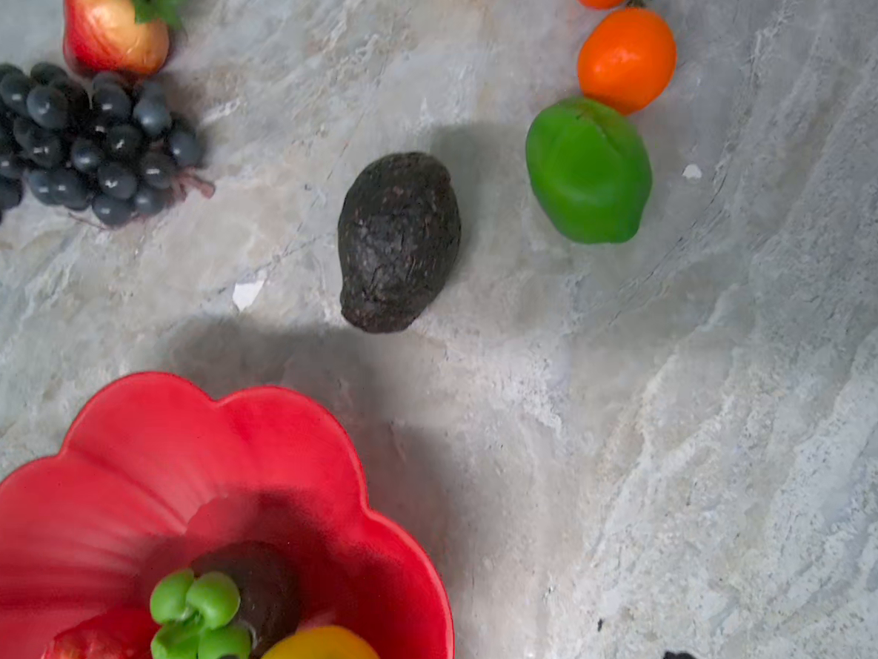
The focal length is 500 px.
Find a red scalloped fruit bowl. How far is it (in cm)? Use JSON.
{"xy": [180, 472], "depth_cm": 26.7}
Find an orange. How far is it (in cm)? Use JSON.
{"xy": [630, 49], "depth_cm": 22.2}
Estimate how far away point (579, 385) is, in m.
0.25
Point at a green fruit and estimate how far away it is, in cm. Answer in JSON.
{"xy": [590, 170], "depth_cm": 21.4}
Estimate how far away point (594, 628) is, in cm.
23.8
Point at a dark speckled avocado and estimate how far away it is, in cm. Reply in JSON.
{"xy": [397, 231], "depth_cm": 21.7}
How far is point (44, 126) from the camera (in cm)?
25.5
